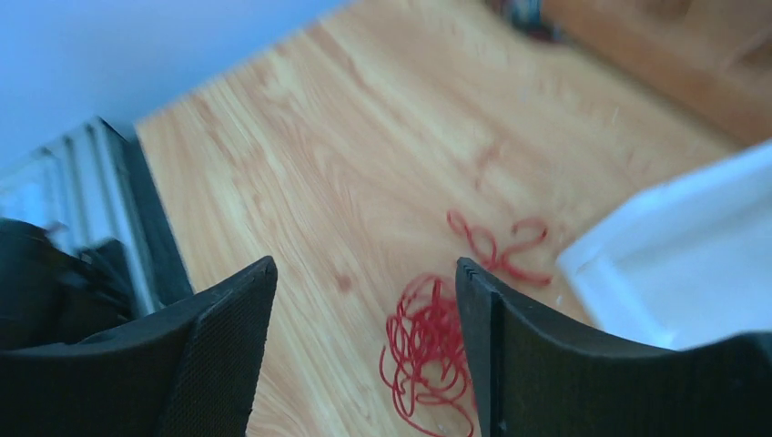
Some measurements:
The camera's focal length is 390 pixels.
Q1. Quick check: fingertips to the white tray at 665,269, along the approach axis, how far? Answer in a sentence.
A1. The gripper's remaining advance to be level with the white tray at 665,269 is 2.6 in.

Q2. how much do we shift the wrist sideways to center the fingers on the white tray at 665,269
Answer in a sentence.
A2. In the left-right direction, the white tray at 665,269 is displaced from the claw by 8.0 in to the right.

